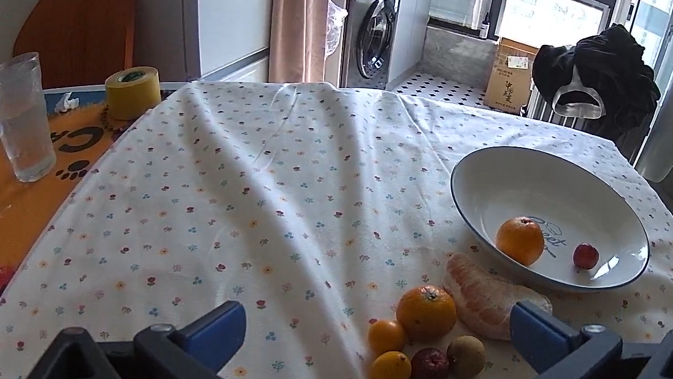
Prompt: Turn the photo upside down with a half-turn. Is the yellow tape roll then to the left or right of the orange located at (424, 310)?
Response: Right

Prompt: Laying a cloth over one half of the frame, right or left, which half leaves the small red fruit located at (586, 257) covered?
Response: Right

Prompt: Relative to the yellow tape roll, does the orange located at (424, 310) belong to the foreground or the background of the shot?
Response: The foreground

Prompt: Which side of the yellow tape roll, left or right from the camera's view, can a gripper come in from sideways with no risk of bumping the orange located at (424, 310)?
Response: Left

